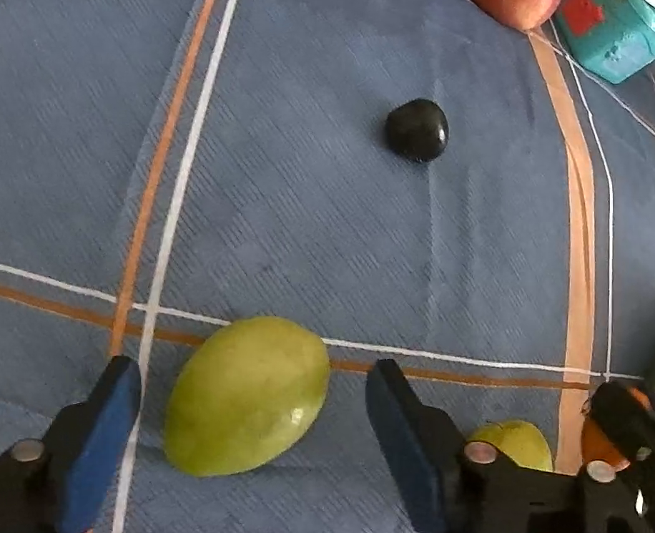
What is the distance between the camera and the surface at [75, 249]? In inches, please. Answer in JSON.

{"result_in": 4.9}

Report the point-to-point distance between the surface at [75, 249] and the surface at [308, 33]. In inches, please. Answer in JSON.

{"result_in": 5.3}

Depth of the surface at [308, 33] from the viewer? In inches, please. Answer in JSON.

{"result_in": 7.0}

